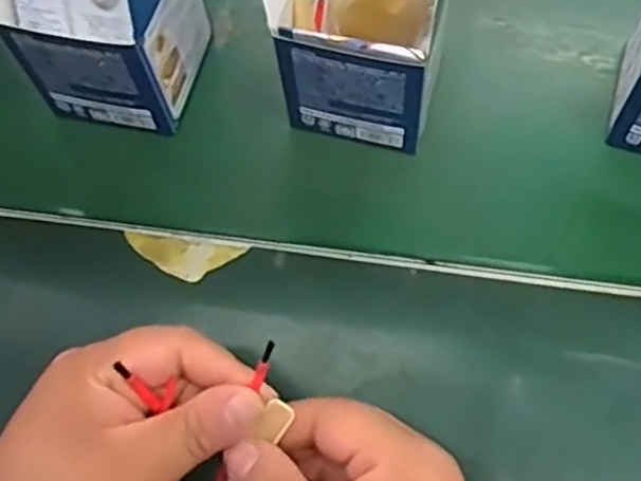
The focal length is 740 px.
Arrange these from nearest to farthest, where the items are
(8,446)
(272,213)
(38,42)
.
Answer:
1. (8,446)
2. (38,42)
3. (272,213)

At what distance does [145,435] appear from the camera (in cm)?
31.2

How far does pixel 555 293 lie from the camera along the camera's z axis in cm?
39.9

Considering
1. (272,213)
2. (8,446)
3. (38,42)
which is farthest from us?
(272,213)

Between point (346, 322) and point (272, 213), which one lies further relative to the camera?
point (272, 213)

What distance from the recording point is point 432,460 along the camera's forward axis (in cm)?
30.9

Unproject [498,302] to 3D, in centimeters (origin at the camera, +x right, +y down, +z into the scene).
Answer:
(9.6, 3.2, 39.9)

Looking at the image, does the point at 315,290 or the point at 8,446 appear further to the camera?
the point at 315,290

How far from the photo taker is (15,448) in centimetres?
31.2

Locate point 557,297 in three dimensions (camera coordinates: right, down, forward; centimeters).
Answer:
(12.8, 3.0, 39.8)

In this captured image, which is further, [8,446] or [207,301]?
[207,301]

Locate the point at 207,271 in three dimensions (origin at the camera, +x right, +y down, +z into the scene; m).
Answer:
(-0.062, 0.015, 0.425)

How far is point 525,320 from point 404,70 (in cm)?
14.6

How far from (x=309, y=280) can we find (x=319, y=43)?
0.130 m

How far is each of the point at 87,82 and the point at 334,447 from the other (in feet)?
0.814

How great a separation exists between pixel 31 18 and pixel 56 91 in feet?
0.167

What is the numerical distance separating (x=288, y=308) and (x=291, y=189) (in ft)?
0.264

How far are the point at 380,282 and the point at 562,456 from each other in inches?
4.94

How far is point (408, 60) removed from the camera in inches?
14.26

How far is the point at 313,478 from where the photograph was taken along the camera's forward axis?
35.3cm

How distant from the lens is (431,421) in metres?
0.390

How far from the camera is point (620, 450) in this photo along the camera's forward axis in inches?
14.71

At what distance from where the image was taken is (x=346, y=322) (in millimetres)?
408
